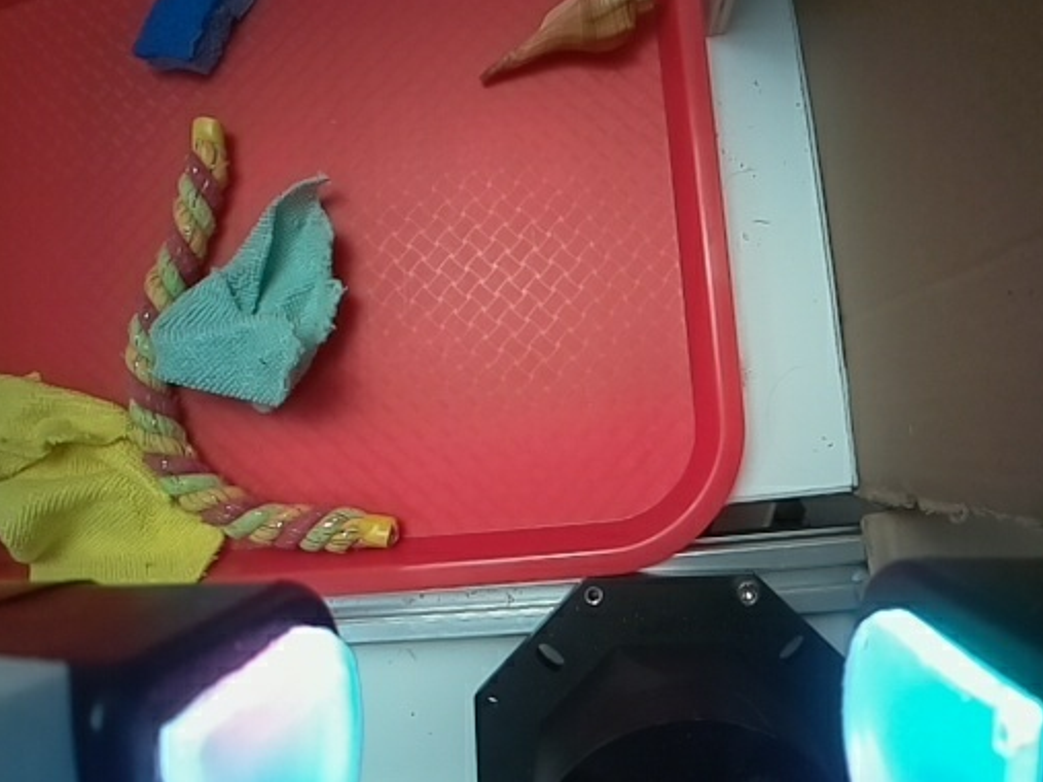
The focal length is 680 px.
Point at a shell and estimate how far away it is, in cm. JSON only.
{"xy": [581, 19], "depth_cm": 26.7}
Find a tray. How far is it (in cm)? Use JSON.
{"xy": [550, 350], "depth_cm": 28.6}
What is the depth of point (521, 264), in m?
0.289
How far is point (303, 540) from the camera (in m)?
0.268
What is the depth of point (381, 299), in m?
0.290
